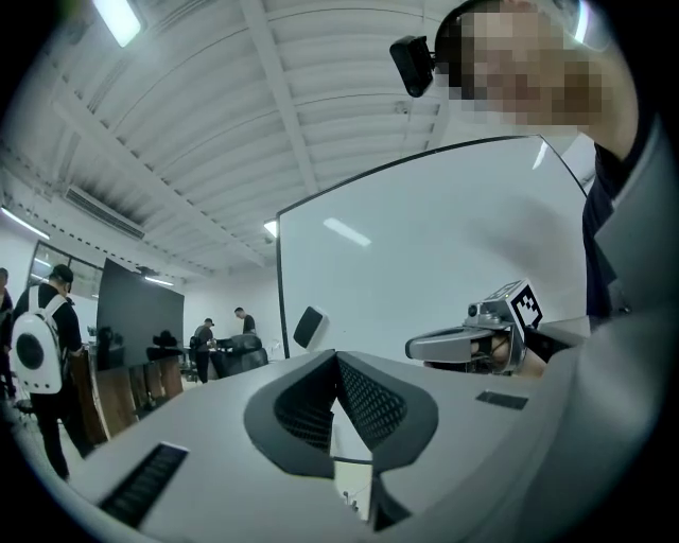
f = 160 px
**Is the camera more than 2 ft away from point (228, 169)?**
yes

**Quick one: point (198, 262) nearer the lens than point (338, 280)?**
no

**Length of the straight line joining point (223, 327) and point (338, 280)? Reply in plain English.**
The distance from point (223, 327) to point (338, 280) is 14.2 ft.

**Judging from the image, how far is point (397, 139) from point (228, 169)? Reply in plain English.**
Measured point to point, point (397, 139) and point (228, 169) are 6.3 ft apart.

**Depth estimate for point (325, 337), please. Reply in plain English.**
Looking through the camera, point (325, 337) is about 1.4 ft away.

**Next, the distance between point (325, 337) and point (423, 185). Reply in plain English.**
The vector from point (325, 337) to point (423, 185) has a length of 1.7 ft.

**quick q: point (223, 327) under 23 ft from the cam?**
yes

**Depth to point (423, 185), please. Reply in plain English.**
From where the picture was taken, point (423, 185) is about 1.4 ft away.

